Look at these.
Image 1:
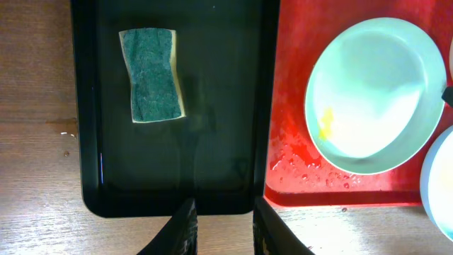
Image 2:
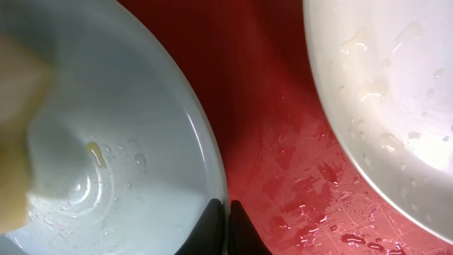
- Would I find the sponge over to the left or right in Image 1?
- left
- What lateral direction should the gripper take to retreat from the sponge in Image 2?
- right
